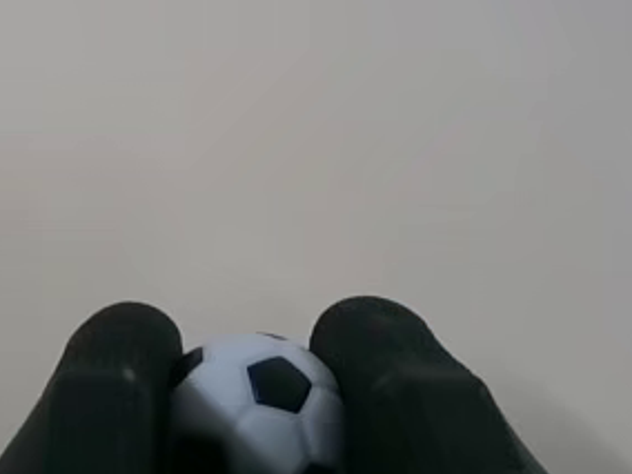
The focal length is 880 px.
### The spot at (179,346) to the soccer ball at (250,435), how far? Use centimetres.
1.4

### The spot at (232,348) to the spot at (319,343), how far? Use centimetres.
0.9

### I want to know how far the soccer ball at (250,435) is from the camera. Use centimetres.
7.9

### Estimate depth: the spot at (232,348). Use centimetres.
8.6

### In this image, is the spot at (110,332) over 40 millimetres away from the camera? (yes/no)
Yes.

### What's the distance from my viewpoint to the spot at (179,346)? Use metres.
0.088

